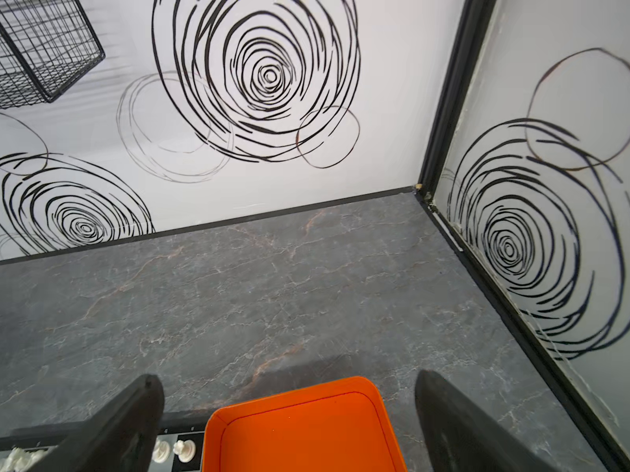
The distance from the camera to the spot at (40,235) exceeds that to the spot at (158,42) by 16cm.
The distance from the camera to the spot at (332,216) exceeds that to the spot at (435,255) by 8cm.
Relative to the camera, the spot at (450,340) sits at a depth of 37cm.
